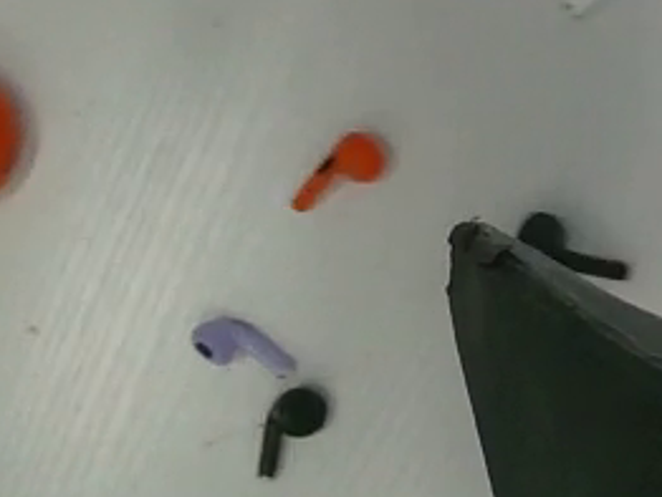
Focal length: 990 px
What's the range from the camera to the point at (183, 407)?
It's roughly 12.9 inches from the lens.

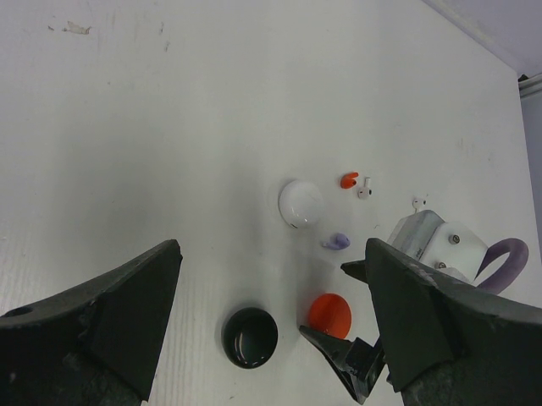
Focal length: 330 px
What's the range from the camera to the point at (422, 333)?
It's roughly 3.6 inches from the lens.

